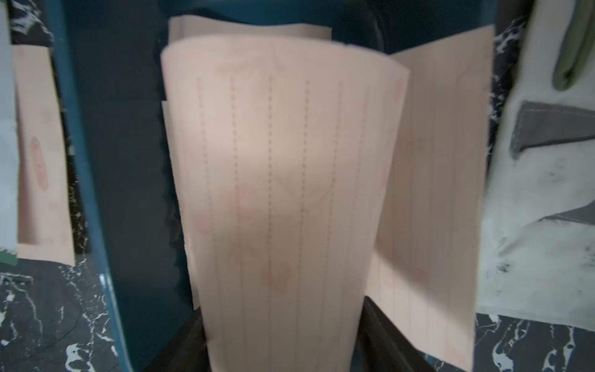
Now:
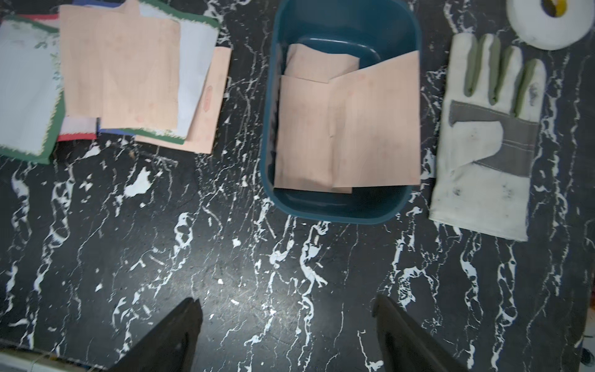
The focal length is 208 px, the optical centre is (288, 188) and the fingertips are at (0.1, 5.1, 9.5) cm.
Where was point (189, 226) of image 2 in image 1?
[86, 359]
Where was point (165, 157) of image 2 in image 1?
[7, 272]
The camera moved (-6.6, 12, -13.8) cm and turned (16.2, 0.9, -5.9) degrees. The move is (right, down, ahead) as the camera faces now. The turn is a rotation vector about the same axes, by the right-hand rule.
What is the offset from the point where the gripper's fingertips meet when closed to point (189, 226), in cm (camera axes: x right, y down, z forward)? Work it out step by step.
In image 1: (86, 359)
Lens distortion: small
Without the rotation = (86, 359) rotated by (-16.2, -0.9, 5.9) degrees = (-19, 462)
Disparity in y = 462 - 226 = 236 px
Pixels from centre = 462 - 188 = 274 px
Depth = (focal length * move down - pixels from centre * move ahead) / disparity = (208 * 12 - 274 * (-13.8)) / 236 = (2496 - (-3781.2)) / 236 = 6277.2 / 236 = 26.6 cm
Right of the camera ≈ -12.6 cm
Down from the camera ≈ 4.5 cm
From the fingertips = (right, down, depth) - fingertips = (-12.6, 4.5, 26.6) - (0.1, 5.1, 9.5) = (-12.7, -0.6, 17.1) cm
Between the fingers? no
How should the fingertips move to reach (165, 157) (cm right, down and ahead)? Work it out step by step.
In image 1: (7, 272)
Lens distortion: small
Without the rotation = (7, 272) rotated by (-16.2, -0.9, 5.9) degrees = (-60, 317)
Disparity in x = -60 - 165 = -225 px
Pixels from centre = -60 - 288 = -348 px
Depth = (focal length * move right - pixels from centre * move ahead) / disparity = (208 * (-6.6) - (-348) * (-13.8)) / (-225) = (-1372.8 - 4802.4) / (-225) = -6175.2 / (-225) = 27.4 cm
Right of the camera ≈ -16.3 cm
Down from the camera ≈ -3.9 cm
From the fingertips = (right, down, depth) - fingertips = (-16.3, -3.9, 27.4) - (0.1, 5.1, 9.5) = (-16.4, -9.0, 17.9) cm
Between the fingers? no
